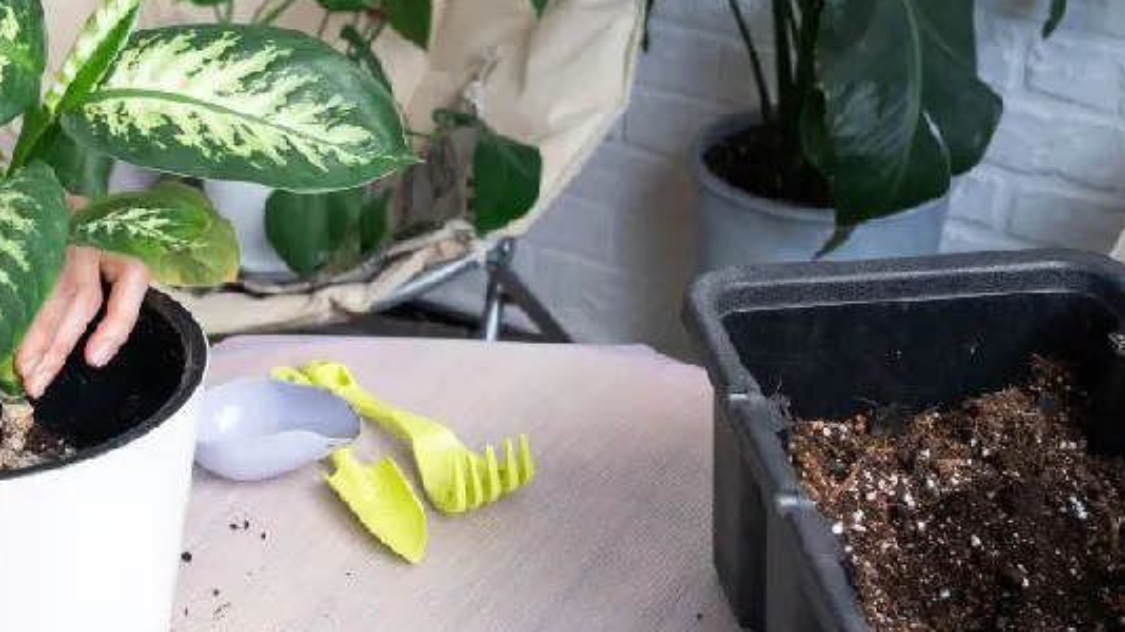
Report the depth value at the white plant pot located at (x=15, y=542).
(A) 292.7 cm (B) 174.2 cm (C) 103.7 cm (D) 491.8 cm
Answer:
C
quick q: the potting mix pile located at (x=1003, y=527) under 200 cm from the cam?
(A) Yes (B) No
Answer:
A
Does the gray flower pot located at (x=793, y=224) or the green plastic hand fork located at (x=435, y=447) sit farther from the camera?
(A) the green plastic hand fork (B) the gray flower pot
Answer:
B
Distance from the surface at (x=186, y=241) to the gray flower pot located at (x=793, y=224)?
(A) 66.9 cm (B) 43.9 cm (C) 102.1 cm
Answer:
C
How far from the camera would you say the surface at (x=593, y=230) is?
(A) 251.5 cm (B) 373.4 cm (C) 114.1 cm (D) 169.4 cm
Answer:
A
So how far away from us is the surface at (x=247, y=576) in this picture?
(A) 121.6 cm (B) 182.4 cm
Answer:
A
